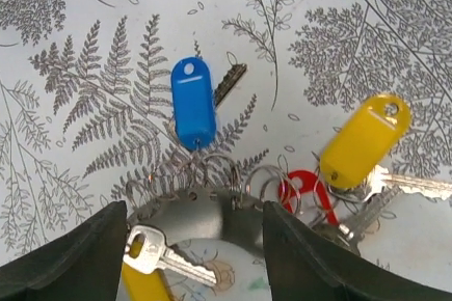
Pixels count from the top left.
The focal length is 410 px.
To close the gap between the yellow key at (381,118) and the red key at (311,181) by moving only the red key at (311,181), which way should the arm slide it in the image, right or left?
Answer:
Right.
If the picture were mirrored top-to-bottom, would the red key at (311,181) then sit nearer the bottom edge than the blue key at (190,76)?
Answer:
No.
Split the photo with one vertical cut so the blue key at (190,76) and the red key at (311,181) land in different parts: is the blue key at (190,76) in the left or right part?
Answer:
Left.
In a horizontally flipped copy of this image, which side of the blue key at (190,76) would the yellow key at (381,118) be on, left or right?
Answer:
Left.
